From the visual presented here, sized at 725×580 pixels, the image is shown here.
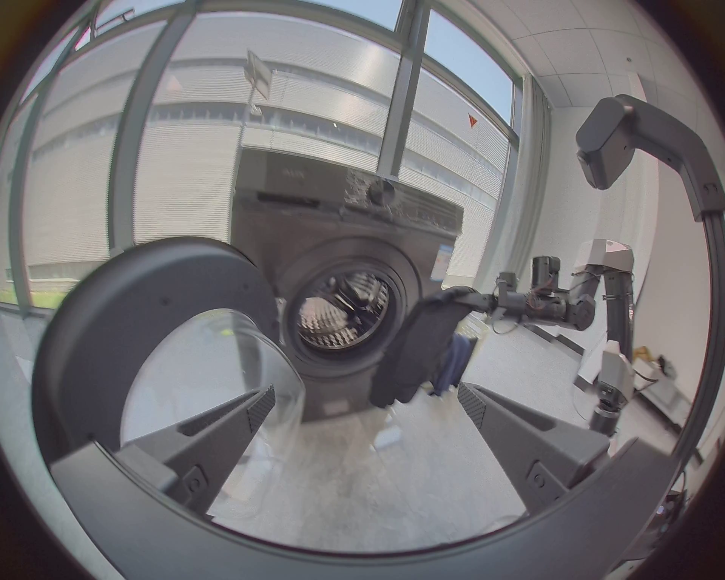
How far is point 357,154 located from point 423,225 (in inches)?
34.02

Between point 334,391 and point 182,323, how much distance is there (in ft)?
1.849

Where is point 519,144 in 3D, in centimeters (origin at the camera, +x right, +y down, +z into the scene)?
(165.2, -152.9, 138.7)

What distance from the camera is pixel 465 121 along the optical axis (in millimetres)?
1182

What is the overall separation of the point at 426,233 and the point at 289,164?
36.3 cm

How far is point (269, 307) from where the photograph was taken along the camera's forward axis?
0.337 m

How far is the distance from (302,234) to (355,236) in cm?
11.6

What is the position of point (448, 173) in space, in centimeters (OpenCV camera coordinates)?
(68.2, -91.8, 133.7)

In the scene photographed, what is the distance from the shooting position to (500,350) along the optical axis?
4.656 feet

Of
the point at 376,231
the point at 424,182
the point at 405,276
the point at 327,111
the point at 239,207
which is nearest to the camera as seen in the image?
the point at 239,207

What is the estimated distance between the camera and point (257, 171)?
29.3cm

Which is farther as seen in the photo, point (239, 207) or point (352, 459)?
point (352, 459)

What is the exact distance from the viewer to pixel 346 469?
0.508m

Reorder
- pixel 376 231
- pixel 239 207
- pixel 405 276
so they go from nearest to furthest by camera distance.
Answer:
1. pixel 239 207
2. pixel 376 231
3. pixel 405 276

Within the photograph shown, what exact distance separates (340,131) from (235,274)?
3.754ft

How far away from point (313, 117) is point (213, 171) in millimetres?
609

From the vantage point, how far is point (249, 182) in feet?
0.960

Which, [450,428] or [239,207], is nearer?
[239,207]

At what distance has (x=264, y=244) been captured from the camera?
14.10 inches

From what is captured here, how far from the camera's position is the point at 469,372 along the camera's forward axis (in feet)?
3.628

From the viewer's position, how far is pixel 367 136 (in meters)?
1.005

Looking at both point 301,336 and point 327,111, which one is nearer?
point 301,336

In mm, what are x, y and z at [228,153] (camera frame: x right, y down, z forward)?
(-673, -689, 741)
